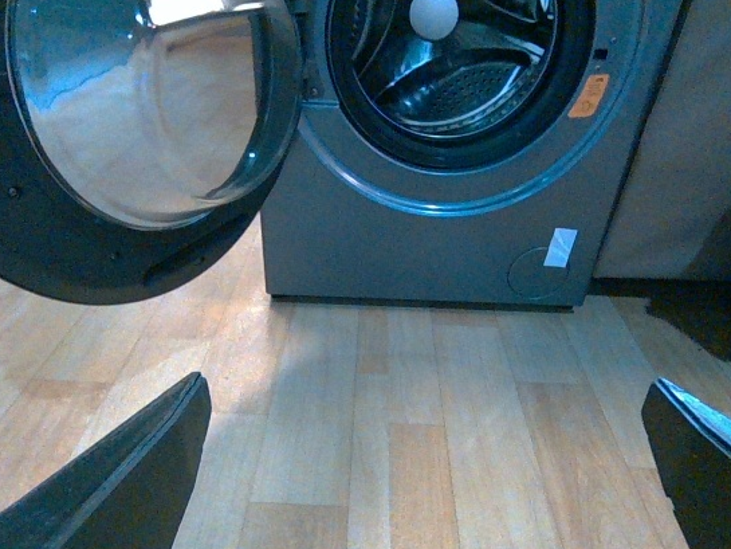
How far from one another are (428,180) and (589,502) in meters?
0.55

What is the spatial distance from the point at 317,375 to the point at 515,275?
1.408 ft

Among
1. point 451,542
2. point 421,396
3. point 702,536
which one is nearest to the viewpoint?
point 702,536

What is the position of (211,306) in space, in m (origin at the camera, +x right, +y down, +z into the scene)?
(-0.294, 0.062, 1.022)

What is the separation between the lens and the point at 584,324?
1057 mm

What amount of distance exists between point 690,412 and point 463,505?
2.189 ft

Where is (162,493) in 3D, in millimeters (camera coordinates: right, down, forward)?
(-32, 35, 83)

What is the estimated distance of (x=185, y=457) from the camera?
90 millimetres

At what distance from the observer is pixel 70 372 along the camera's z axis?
859 millimetres

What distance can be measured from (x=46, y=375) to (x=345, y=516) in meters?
0.54

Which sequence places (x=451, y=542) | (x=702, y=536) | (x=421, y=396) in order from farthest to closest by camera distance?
(x=421, y=396), (x=451, y=542), (x=702, y=536)

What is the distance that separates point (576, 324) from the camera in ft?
3.47

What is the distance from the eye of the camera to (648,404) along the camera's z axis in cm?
9.9

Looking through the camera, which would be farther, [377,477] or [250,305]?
[250,305]

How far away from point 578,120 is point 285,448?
681 millimetres

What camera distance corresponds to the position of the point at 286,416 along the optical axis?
810 mm

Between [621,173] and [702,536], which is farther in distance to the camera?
[621,173]

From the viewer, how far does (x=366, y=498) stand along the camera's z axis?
69.1 centimetres

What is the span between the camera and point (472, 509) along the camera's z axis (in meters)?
0.68

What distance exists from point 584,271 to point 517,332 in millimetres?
176

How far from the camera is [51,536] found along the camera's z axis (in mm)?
62

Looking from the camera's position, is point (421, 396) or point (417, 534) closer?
point (417, 534)

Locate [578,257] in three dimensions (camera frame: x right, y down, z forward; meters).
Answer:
(0.404, -0.033, 1.008)
